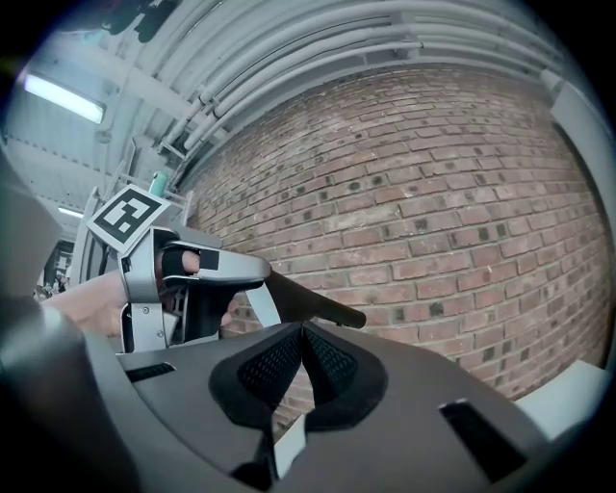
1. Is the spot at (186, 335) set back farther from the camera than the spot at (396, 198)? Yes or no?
no
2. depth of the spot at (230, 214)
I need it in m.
0.724 m
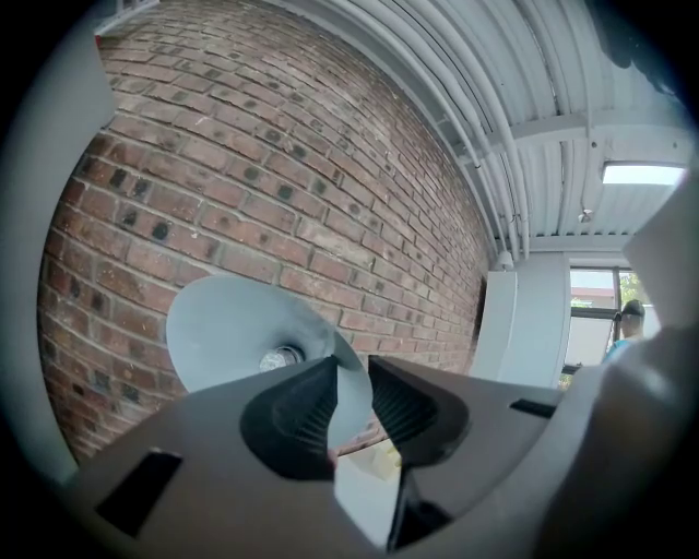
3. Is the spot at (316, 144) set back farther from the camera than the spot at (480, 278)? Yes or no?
no
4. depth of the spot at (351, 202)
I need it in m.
0.425 m
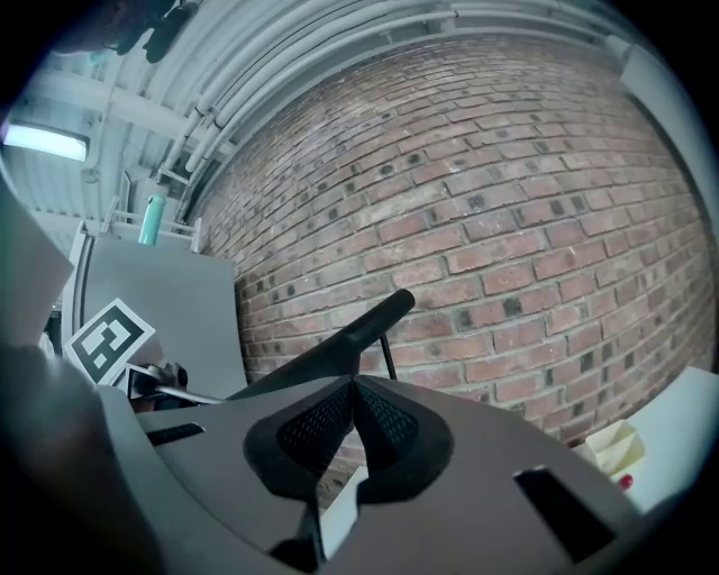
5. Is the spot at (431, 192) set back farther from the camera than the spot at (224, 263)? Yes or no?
no
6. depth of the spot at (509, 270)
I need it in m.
0.272 m
